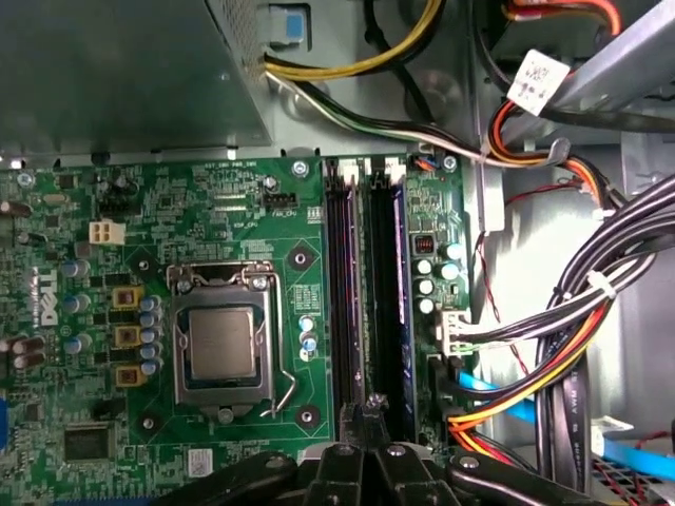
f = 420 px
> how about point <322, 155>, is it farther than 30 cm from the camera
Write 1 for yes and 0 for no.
0
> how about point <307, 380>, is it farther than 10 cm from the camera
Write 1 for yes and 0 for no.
1
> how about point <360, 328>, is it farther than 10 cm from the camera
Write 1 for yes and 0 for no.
1
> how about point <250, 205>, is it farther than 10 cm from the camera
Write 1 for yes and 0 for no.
1
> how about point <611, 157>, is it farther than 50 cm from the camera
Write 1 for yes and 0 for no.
0
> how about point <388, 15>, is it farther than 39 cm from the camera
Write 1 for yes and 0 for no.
0
